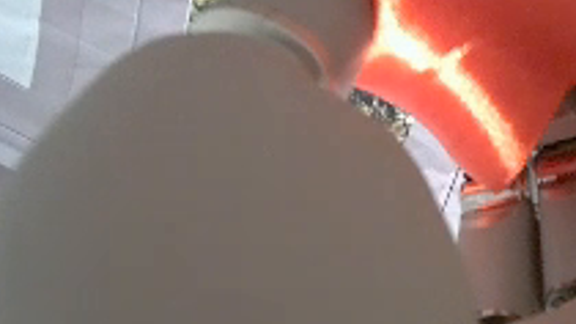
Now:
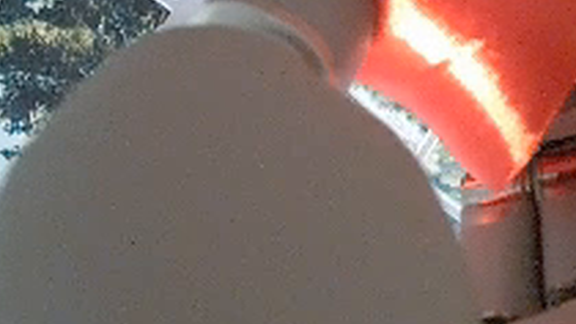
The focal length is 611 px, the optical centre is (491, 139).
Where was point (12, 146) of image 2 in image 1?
hidden
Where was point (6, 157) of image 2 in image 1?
hidden
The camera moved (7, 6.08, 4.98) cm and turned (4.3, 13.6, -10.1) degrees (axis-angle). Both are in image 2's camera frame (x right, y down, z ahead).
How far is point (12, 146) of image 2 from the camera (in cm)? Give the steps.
Same point in image 1: hidden, so can't triangulate
Depth by eye ≈ 48.9 cm
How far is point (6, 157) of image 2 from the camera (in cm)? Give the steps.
Same point in image 1: hidden, so can't triangulate
Depth by eye ≈ 49.0 cm
